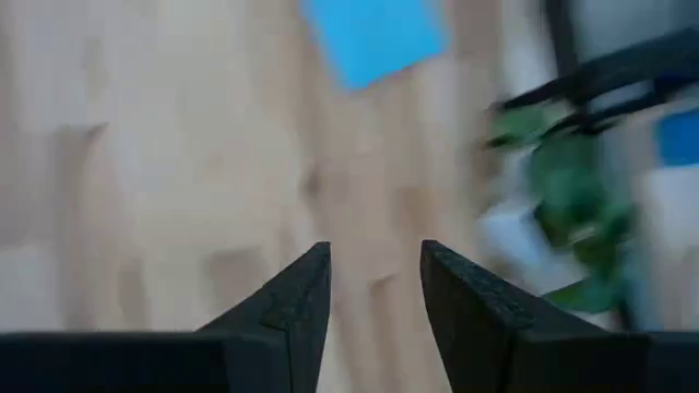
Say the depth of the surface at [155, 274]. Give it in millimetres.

Maybe 245 millimetres.

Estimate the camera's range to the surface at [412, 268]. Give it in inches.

Estimated at 13.8 inches.

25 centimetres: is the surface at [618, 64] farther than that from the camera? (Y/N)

Y

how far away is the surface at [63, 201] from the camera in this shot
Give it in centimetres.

Depth: 22.6 centimetres.

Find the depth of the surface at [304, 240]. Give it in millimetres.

Maybe 300 millimetres.

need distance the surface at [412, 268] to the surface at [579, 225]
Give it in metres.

Around 0.150 metres, point to point.

